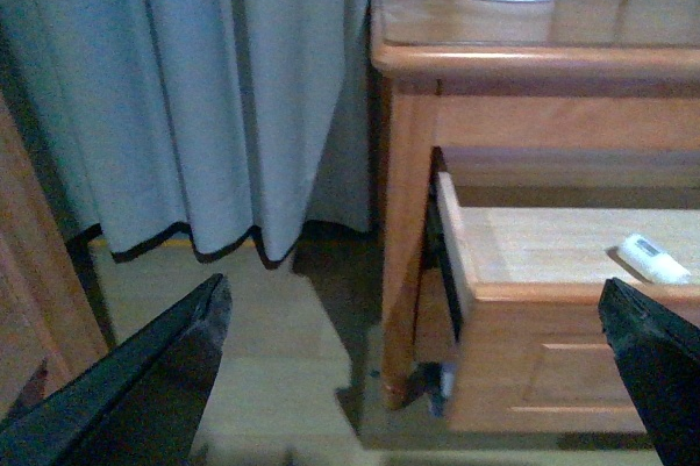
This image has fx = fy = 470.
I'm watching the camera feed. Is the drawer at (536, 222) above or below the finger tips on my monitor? above
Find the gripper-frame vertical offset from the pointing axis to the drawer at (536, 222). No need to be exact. down: 18 cm
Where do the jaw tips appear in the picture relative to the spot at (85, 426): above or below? above
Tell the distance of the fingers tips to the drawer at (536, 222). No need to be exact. 38 cm
